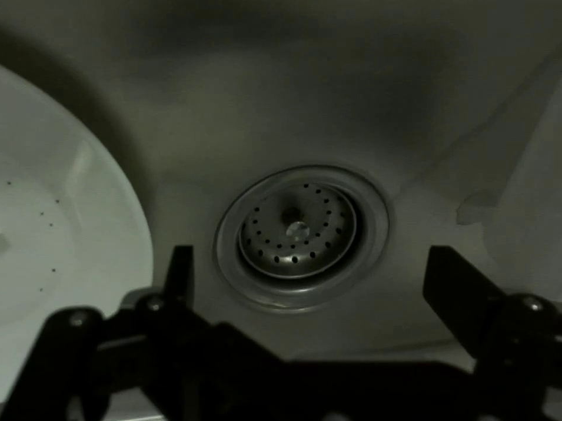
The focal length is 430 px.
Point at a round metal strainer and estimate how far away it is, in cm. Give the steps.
Pixel: (298, 231)
Opposite edges: (243, 255), (353, 208)
Size in pixels = sqrt((353 - 243)**2 + (255 - 208)**2) = 120 px
Real size ~ 7.7 cm
Distance = focal length * real size / size in pixels = 430 * 7.7 / 120 = 27.6 cm
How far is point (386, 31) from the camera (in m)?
0.207
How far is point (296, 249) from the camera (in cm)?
29.2
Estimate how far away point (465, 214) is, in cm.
27.5
